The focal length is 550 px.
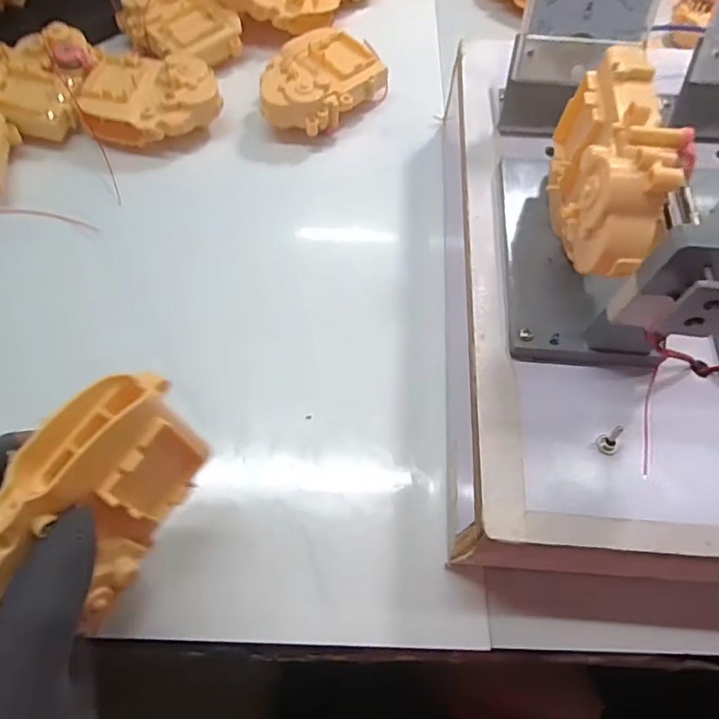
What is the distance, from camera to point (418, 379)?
1.059 ft

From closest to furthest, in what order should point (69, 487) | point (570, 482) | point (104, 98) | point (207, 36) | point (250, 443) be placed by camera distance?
point (69, 487), point (570, 482), point (250, 443), point (104, 98), point (207, 36)

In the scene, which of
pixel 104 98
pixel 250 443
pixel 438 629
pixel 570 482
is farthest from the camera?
pixel 104 98

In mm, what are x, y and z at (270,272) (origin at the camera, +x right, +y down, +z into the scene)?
(-61, -58, 368)

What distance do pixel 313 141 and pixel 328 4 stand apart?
5.23 inches

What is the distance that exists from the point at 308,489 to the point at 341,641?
0.076 metres

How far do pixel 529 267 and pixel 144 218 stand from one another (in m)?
0.256

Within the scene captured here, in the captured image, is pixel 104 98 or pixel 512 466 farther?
pixel 104 98

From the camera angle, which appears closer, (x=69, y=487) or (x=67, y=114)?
(x=69, y=487)

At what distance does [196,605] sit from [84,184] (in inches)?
11.57

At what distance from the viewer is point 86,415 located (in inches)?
7.79

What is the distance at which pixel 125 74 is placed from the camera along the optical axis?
392 millimetres

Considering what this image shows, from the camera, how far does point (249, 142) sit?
41.4 cm

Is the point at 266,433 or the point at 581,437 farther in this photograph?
the point at 266,433

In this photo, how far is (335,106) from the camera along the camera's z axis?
15.63 inches

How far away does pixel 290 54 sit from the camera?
0.413 metres

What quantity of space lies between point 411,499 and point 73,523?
17.0cm

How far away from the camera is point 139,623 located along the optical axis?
0.256 m

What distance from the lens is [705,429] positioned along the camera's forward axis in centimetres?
25.2

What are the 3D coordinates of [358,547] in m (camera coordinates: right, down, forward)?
(-0.001, 0.098, 0.285)

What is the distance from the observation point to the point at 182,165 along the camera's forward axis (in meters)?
0.398

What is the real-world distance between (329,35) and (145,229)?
0.206m

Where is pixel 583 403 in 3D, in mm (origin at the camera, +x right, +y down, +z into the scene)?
(101, 20, 254)
